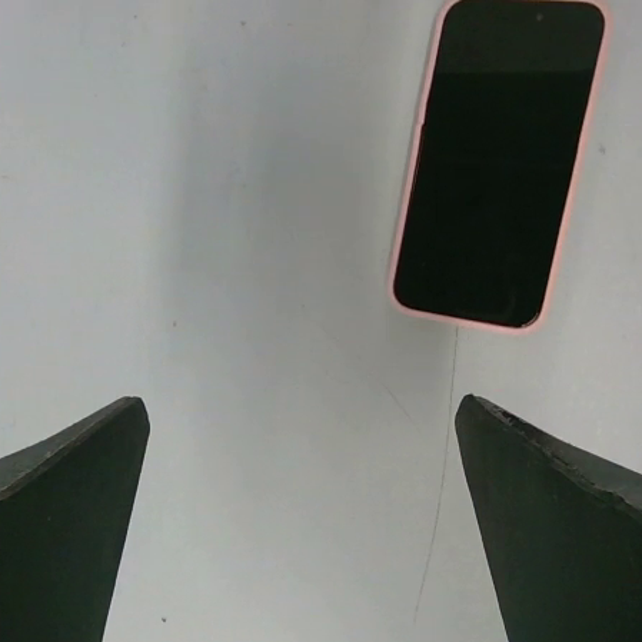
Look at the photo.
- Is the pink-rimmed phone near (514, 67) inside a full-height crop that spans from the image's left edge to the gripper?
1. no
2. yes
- 1
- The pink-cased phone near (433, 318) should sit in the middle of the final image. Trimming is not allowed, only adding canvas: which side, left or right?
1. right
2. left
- 1
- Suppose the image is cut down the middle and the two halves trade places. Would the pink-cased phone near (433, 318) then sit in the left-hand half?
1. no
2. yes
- 2
